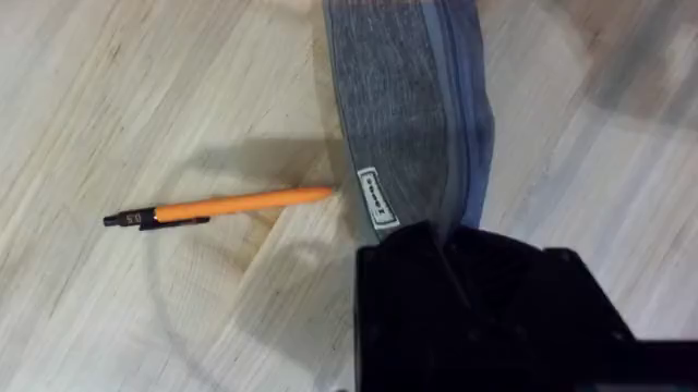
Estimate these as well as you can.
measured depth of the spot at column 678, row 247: 28.6 cm.
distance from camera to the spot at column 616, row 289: 28.4 cm.
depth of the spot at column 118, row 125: 25.9 cm.
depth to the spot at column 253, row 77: 26.4 cm.
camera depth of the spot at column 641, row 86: 28.2 cm.
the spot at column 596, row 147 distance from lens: 28.1 cm.
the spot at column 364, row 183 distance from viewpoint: 24.0 cm.
